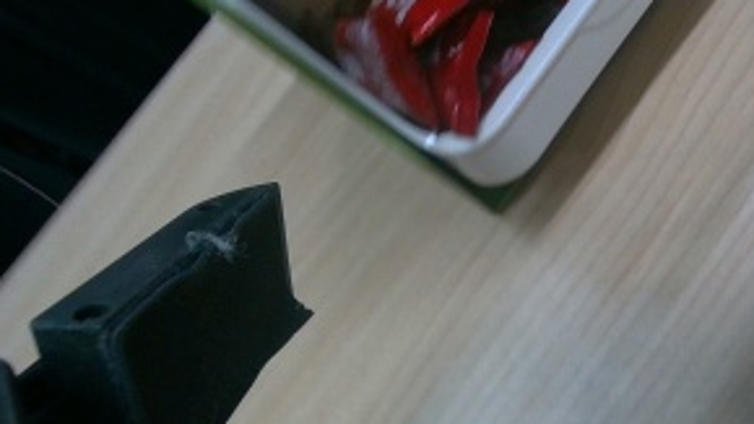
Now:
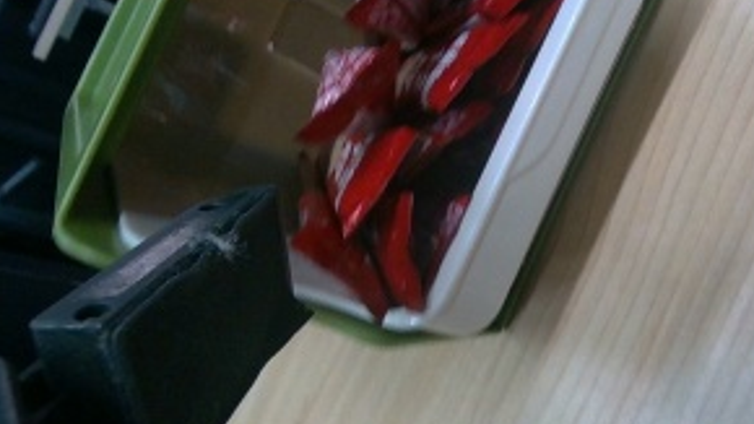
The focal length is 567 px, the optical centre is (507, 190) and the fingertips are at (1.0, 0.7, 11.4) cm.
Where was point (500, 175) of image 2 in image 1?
[576, 20]
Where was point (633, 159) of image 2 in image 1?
[661, 71]
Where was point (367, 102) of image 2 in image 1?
out of view
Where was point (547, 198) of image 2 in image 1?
[602, 64]
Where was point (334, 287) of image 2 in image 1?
[389, 96]
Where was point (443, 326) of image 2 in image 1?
[471, 168]
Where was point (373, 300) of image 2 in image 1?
[424, 118]
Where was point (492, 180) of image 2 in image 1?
[567, 24]
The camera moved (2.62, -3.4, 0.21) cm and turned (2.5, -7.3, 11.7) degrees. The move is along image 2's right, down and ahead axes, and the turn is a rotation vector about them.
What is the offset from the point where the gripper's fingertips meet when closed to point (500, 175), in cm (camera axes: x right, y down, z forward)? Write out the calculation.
Match in image 1: (576, 20)
Lens distortion: small
Without the rotation = (576, 20) rotated by (-2.5, 7.3, -11.7) degrees = (615, 26)
Shift in y = 26 - 175 = -149 px
Pixels from centre = 26 - 190 = -164 px
Depth = (focal length * move down - pixels from centre * move ahead) / shift = (567 * (-3.4) - (-164) * 0.21) / (-149) = (-1927.8 - (-34.44)) / (-149) = -1893.36 / (-149) = 12.7 cm
Right of the camera = (x - centre x) * depth / focal length = (500 - 507) * 12.7 / 567 = -0.2 cm
Down from the camera = (y - centre y) * depth / focal length = (175 - 190) * 12.7 / 567 = -0.3 cm
From the fingertips = (right, down, depth) - fingertips = (-0.2, -0.3, 12.7) - (1.0, 0.7, 11.4) = (-1.2, -1.0, 1.3) cm
If I closed now, would that point be between the fingertips? no
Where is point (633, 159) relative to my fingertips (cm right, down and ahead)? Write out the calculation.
Match in image 1: (661, 71)
Lens distortion: small
Without the rotation = (661, 71) rotated by (-2.5, 7.3, -11.7) degrees = (713, 55)
Shift in y = 55 - 159 = -104 px
Pixels from centre = 55 - 190 = -135 px
Depth = (focal length * move down - pixels from centre * move ahead) / shift = (567 * (-3.4) - (-135) * 0.21) / (-104) = (-1927.8 - (-28.35)) / (-104) = -1899.45 / (-104) = 18.3 cm
Right of the camera = (x - centre x) * depth / focal length = (633 - 507) * 18.3 / 567 = 4.1 cm
Down from the camera = (y - centre y) * depth / focal length = (159 - 190) * 18.3 / 567 = -1.0 cm
From the fingertips = (right, down, depth) - fingertips = (4.1, -1.0, 18.3) - (1.0, 0.7, 11.4) = (3.1, -1.7, 6.9) cm
If I closed now, would that point be between the fingertips? no
